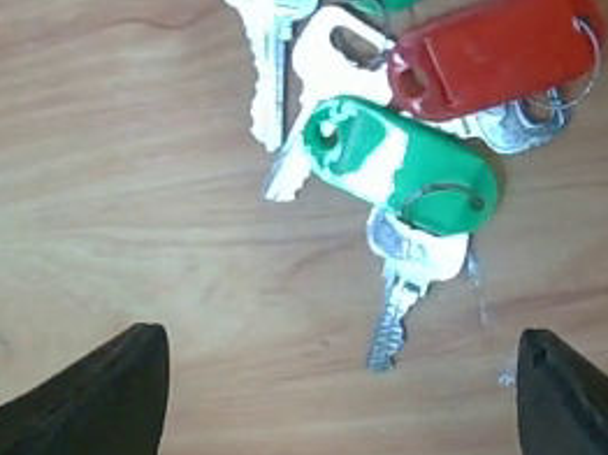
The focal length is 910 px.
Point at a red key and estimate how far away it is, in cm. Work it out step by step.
Location: (520, 42)
Opposite edges: (393, 85), (600, 16)
Apparent span = √((600 - 393)² + (85 - 16)²) = 218 px
Physical span ≈ 4.7 cm
Depth = focal length · physical span / apparent span = 910 · 4.7 / 218 = 19.6 cm
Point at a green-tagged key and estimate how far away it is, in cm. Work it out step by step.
Location: (388, 159)
Opposite edges: (308, 119), (493, 211)
Apparent span = √((493 - 308)² + (211 - 119)²) = 207 px
Physical span ≈ 4.9 cm
Depth = focal length · physical span / apparent span = 910 · 4.9 / 207 = 21.5 cm
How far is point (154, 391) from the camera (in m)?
0.139
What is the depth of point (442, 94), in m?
0.199
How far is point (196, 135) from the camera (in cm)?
23.0
